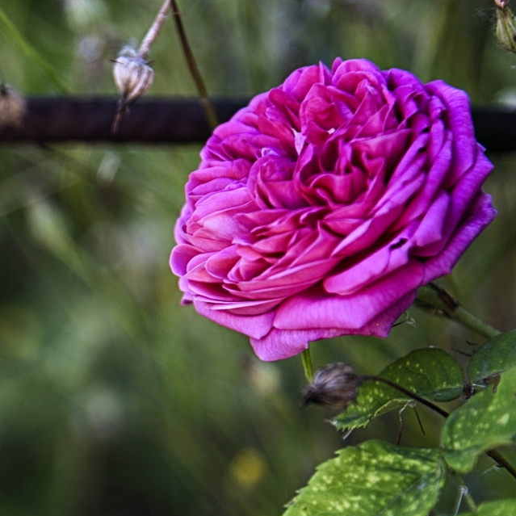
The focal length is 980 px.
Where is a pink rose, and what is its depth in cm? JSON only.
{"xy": [329, 205], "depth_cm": 21.4}
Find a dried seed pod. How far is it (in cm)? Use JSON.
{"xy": [509, 23], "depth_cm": 25.1}
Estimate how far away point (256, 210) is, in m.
0.219
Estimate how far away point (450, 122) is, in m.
0.221
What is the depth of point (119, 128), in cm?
33.0
